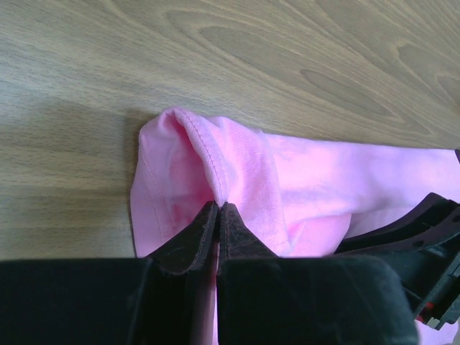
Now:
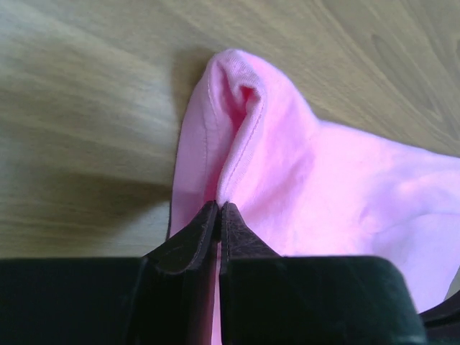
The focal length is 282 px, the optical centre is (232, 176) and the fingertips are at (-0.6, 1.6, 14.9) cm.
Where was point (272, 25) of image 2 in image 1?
[194, 93]
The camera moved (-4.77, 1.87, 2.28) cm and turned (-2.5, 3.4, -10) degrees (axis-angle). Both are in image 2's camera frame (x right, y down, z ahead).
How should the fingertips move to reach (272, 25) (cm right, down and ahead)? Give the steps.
Same point in image 1: (194, 93)
Lens distortion: small
With the camera's turn undone = (194, 93) rotated by (2.5, -3.4, 10) degrees = (193, 72)
Shift in x = 193 - 272 = -79 px
Pixels from centre = 193 - 232 = -39 px
Depth = (focal length * move right - pixels from centre * move ahead) / shift = (282 * (-4.77) - (-39) * 2.28) / (-79) = (-1345.14 - (-88.92)) / (-79) = -1256.22 / (-79) = 15.9 cm
Right of the camera = (x - centre x) * depth / focal length = (272 - 232) * 15.9 / 282 = 2.3 cm
Down from the camera = (y - centre y) * depth / focal length = (25 - 176) * 15.9 / 282 = -8.5 cm
Offset = (right, down, depth) - fingertips = (2.3, -8.5, 15.9) - (-0.6, 1.6, 14.9) = (2.9, -10.1, 1.0) cm
Is that point where the fingertips would close? no
